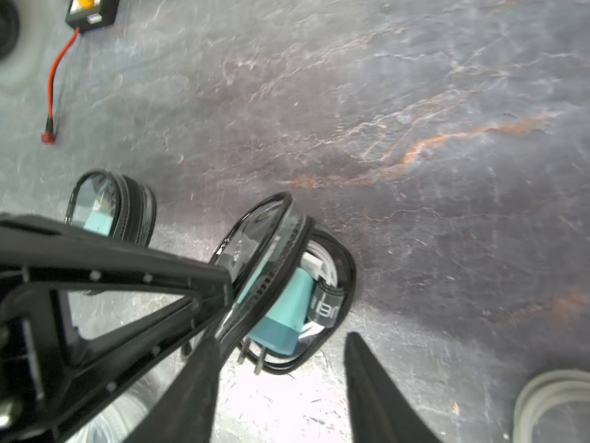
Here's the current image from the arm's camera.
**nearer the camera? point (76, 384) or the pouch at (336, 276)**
Point (76, 384).

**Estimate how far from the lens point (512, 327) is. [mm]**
~151 millimeters.

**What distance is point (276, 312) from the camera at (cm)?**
~14.3 centimeters.

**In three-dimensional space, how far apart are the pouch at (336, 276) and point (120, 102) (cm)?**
~30.2 centimeters.

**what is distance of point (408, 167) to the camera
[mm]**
~179 millimeters.

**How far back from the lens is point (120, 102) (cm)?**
~27.1 centimeters.

